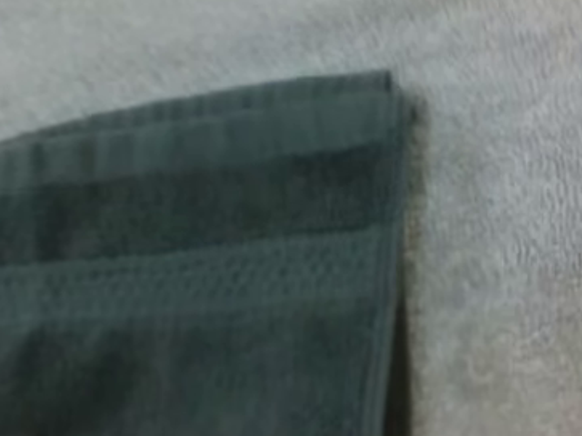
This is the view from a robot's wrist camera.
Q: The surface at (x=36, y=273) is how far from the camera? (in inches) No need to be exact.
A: 15 in
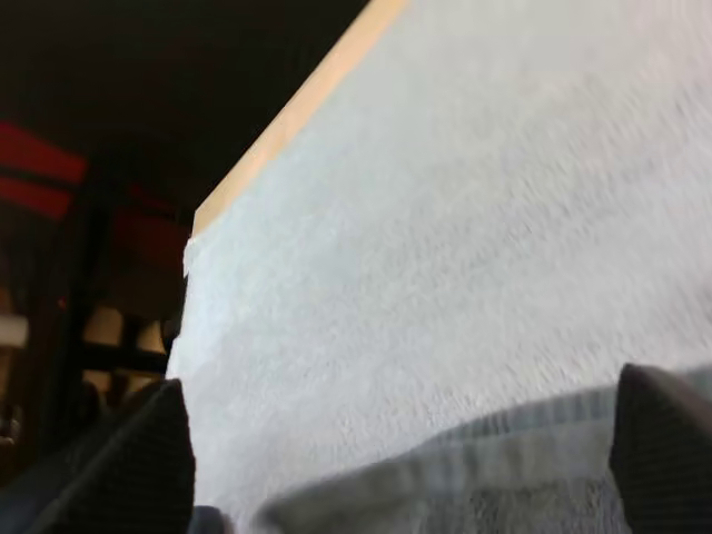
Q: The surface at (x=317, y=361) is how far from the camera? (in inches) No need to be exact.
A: 16 in
